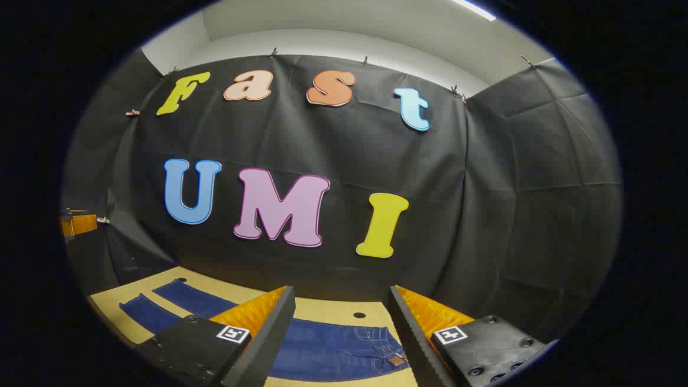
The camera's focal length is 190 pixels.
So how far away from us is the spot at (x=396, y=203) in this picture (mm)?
About 790mm.
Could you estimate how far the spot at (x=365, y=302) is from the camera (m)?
About 0.744m.
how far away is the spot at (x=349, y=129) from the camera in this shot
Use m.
About 0.765m.
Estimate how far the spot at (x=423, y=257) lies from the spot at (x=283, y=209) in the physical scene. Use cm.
About 68.6cm.
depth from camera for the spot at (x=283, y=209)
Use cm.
About 71.2cm.
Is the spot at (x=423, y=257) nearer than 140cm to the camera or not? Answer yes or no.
Yes.
